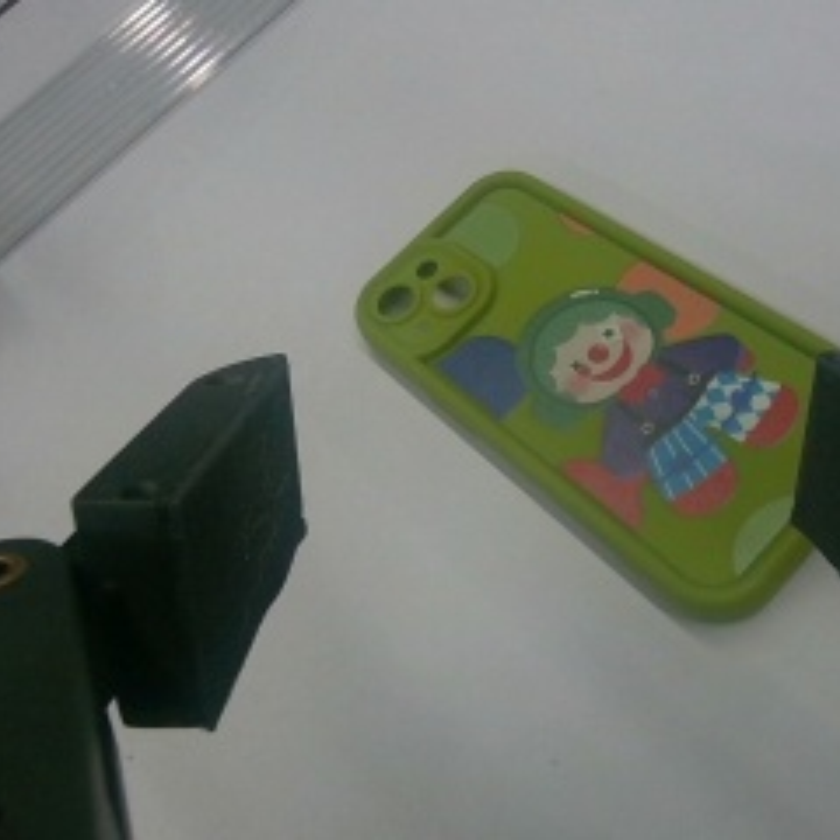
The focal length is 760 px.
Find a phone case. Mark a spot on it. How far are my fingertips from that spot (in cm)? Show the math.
Where the fingertips would meet: at (556, 464), depth ≈ 11.2 cm
Phone case: at (614, 372), depth ≈ 20.7 cm
Ahead = object depth − fingertip depth = 20.7 − 11.2 = 9.5 cm
Right of the fingertips ≈ 2.3 cm
Down from the fingertips ≈ -1.9 cm
Total distance = √(ahead² + right² + down²) = √(9.5² + 2.3² + (-1.9)²) = 10.0 cm
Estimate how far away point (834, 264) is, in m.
0.214
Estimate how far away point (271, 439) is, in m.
0.092
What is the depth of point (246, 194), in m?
0.303
